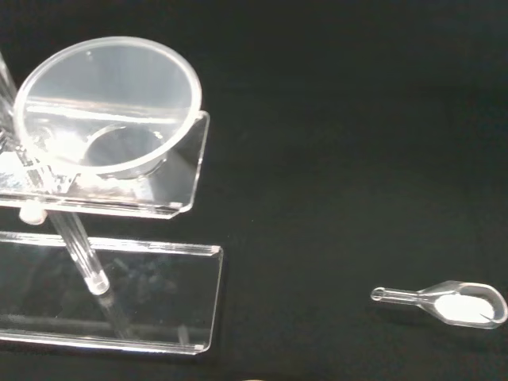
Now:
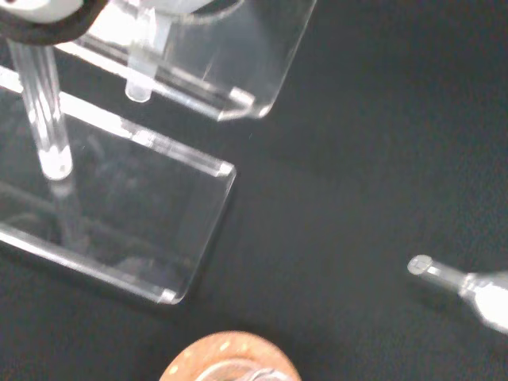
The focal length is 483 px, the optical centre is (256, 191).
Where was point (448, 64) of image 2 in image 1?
[370, 135]
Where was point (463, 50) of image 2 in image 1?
[380, 120]
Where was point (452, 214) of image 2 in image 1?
[400, 249]
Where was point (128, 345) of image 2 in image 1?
out of view
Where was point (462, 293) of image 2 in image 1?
[422, 306]
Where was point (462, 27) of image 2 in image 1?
[375, 102]
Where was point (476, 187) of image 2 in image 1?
[415, 222]
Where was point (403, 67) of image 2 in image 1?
[334, 148]
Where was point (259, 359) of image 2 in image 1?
out of view
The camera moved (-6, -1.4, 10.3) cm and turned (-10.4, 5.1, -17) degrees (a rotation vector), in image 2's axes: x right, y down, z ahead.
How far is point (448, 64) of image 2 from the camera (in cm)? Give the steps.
Same point in image 1: (370, 135)
Lens distortion: small
With the camera's turn undone = (370, 135) rotated by (10.4, -5.1, 17) degrees = (353, 77)
Parallax in x = 353 - 448 = -95 px
Pixels from centre = 353 - 256 = 97 px
Depth = (focal length * move right - pixels from centre * move ahead) / parallax = (483 * (-6) - 97 * 10.3) / (-95) = (-2898 - 999.1) / (-95) = -3897.1 / (-95) = 41.0 cm
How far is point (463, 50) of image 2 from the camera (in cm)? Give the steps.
Same point in image 1: (380, 120)
Lens distortion: small
With the camera's turn undone = (380, 120) rotated by (10.4, -5.1, 17) degrees = (368, 65)
Parallax in x = 368 - 463 = -95 px
Pixels from centre = 368 - 256 = 112 px
Depth = (focal length * move right - pixels from centre * move ahead) / parallax = (483 * (-6) - 112 * 10.3) / (-95) = (-2898 - 1153.6) / (-95) = -4051.6 / (-95) = 42.6 cm
